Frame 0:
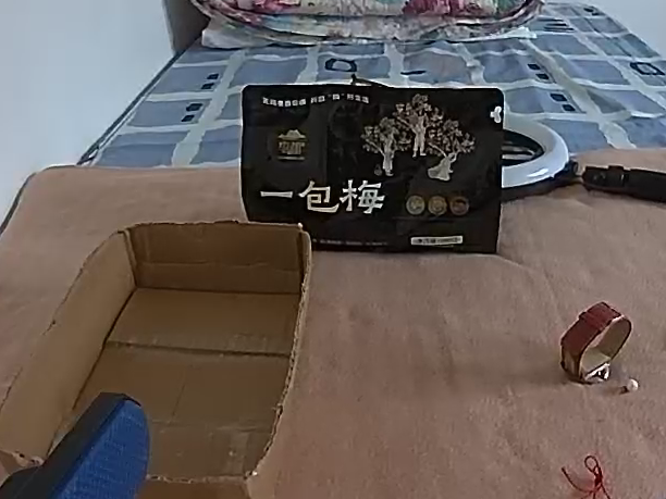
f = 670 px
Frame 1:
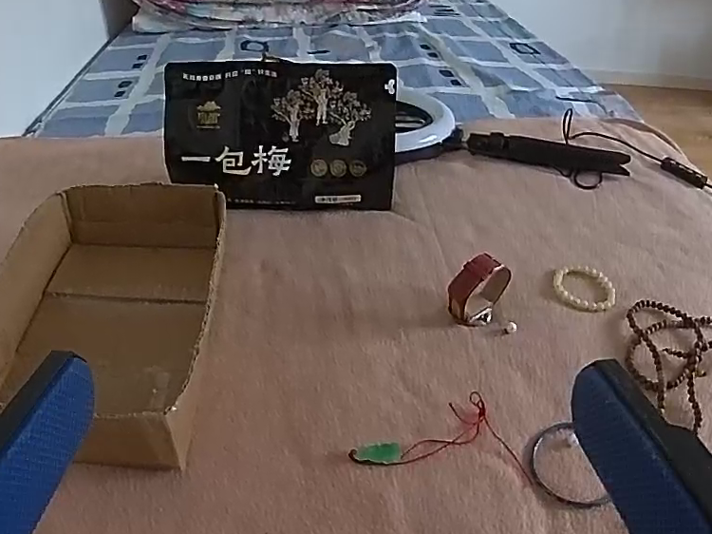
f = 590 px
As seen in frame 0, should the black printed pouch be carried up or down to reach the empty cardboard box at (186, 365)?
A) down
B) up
A)
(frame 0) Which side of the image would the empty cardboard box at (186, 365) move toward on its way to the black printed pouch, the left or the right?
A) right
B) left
A)
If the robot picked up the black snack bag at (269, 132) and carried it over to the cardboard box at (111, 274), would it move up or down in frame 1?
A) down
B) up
A)
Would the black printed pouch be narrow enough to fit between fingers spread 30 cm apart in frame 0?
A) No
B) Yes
B)
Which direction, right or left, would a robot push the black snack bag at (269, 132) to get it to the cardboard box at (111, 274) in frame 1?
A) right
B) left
B)
